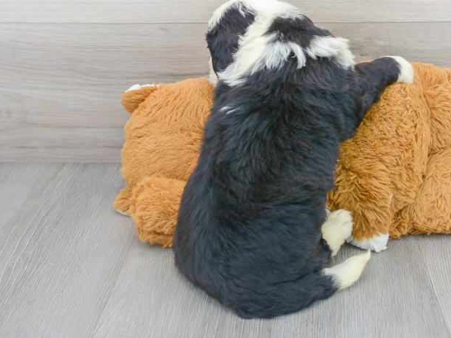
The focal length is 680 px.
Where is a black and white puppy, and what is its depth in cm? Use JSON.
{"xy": [274, 159], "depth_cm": 68.2}
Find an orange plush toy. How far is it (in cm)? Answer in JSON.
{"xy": [384, 165], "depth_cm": 76.7}
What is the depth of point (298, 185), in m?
0.685
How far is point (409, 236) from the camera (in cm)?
80.3
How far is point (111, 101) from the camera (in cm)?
96.0
